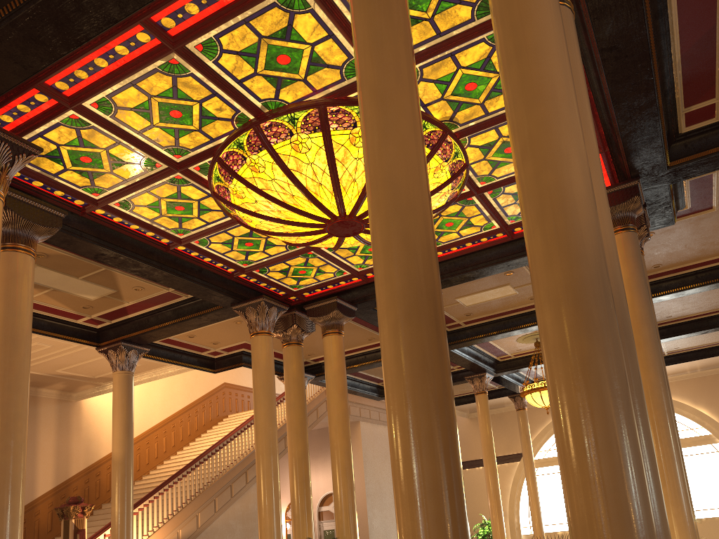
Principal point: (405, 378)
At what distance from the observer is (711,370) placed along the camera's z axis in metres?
22.3

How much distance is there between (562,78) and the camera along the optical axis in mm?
2926

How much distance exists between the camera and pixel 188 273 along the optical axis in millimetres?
8712

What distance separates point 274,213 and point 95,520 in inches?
444

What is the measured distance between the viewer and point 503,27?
121 inches

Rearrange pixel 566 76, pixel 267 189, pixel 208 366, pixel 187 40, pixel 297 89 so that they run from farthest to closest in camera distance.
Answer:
1. pixel 208 366
2. pixel 267 189
3. pixel 297 89
4. pixel 187 40
5. pixel 566 76

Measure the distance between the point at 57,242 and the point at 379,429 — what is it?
15.8 metres

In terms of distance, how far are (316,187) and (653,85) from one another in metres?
3.38

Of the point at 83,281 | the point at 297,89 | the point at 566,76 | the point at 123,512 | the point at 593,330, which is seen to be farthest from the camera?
the point at 123,512

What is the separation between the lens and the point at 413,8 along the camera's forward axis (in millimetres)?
4862

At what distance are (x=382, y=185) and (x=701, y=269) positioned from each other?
1005cm

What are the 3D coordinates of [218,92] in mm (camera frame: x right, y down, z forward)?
(-1750, -2589, 5538)

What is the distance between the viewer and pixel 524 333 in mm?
13320

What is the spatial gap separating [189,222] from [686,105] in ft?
19.4

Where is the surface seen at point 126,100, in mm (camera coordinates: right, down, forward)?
(-2568, -2504, 5505)

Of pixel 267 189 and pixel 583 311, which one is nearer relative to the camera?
pixel 583 311

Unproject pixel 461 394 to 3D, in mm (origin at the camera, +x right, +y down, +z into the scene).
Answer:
(1871, 546, 21035)

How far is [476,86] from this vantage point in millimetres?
5835

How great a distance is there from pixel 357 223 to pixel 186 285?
130 inches

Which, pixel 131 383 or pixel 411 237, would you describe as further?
pixel 131 383

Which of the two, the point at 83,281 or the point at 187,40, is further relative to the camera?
the point at 83,281

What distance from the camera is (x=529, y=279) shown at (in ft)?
36.3

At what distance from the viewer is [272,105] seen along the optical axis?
578cm
